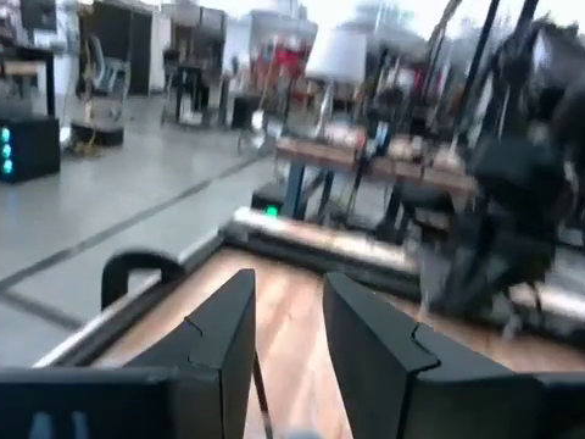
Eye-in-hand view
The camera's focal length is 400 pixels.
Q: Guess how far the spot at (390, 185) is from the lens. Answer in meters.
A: 1.563 meters
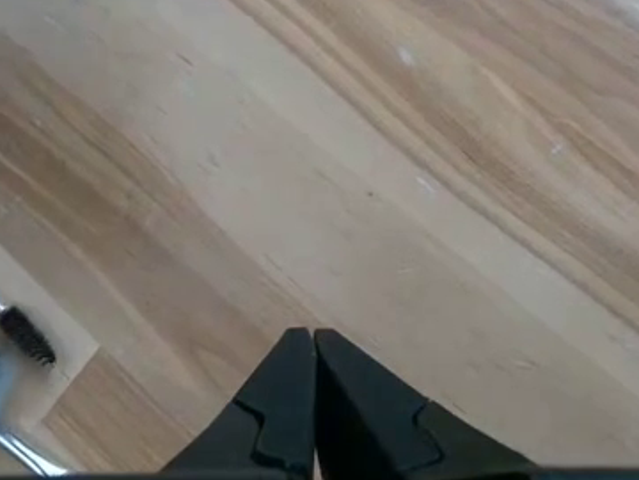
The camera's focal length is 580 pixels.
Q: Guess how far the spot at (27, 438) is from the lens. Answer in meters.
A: 0.170 meters
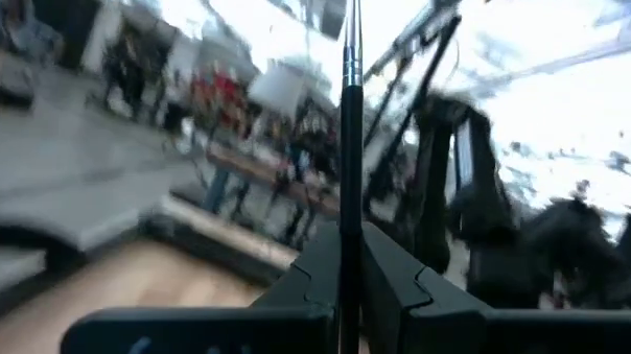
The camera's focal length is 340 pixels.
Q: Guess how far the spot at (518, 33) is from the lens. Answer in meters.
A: 3.338 meters
